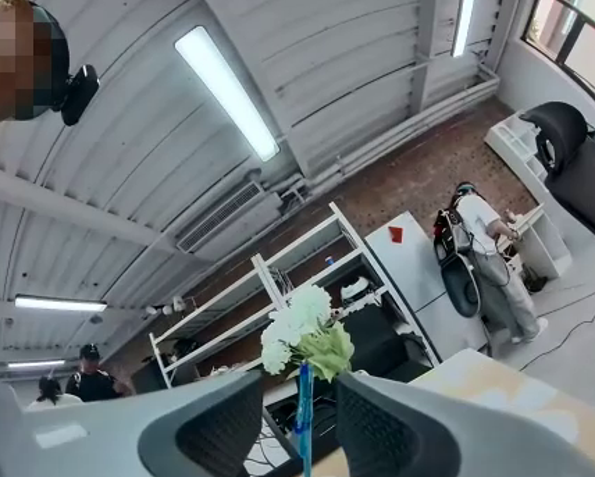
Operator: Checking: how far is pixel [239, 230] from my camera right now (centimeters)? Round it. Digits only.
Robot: 265
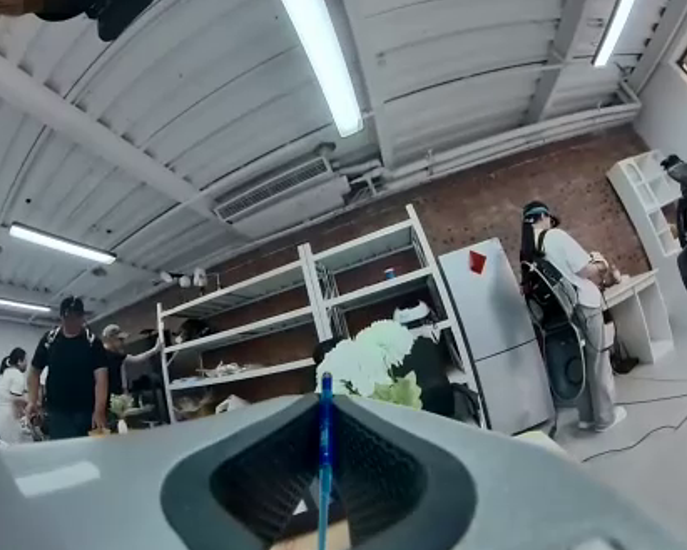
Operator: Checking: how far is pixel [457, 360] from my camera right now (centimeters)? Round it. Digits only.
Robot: 179
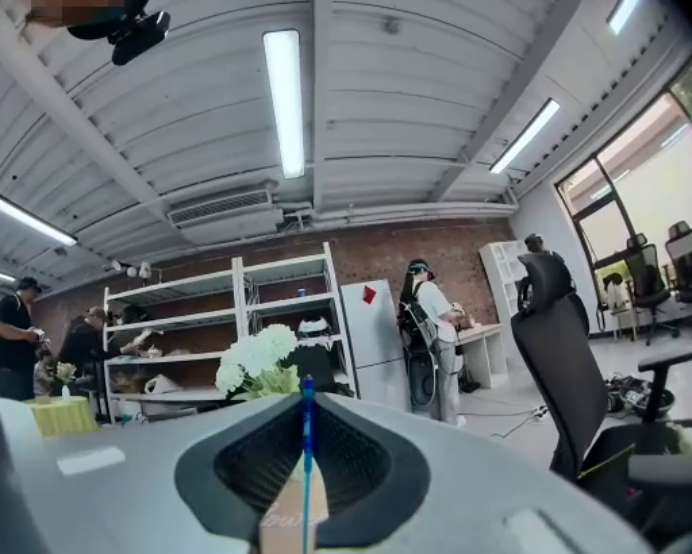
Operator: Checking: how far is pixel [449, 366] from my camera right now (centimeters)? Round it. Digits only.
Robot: 161
